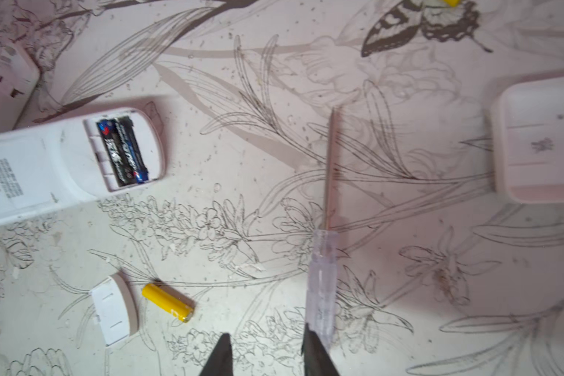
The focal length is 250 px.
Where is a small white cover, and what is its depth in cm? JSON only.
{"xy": [114, 314], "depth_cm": 20.9}
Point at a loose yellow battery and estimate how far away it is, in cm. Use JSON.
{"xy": [168, 302], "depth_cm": 18.5}
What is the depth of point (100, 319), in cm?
21.5
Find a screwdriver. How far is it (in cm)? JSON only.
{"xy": [321, 274], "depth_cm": 15.5}
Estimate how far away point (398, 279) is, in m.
0.145
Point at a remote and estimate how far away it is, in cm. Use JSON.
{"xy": [45, 169], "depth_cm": 17.0}
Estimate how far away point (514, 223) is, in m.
0.128
